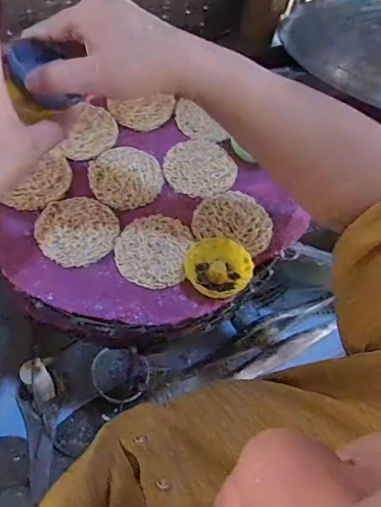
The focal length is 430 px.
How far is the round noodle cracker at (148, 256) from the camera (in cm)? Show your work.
Endpoints: (114, 242), (194, 242)
Real size: about 7.9 cm
Size in the image = 194 - 114 = 80 px
Distance = focal length * real size / size in the image = 430 * 7.9 / 80 = 42.5 cm
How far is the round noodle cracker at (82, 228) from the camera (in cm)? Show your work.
Endpoints: (33, 230), (120, 230)
Real size: about 8.7 cm
Size in the image = 120 - 33 = 87 px
Distance = focal length * real size / size in the image = 430 * 8.7 / 87 = 43.0 cm
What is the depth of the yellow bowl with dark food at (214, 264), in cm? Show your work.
Endpoints: (182, 267), (254, 267)
Real size: about 6.8 cm
Size in the image = 254 - 182 = 72 px
Distance = focal length * real size / size in the image = 430 * 6.8 / 72 = 40.6 cm
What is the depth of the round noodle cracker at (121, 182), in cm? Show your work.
Endpoints: (88, 178), (164, 178)
Real size: about 8.4 cm
Size in the image = 164 - 88 = 76 px
Distance = focal length * real size / size in the image = 430 * 8.4 / 76 = 47.5 cm
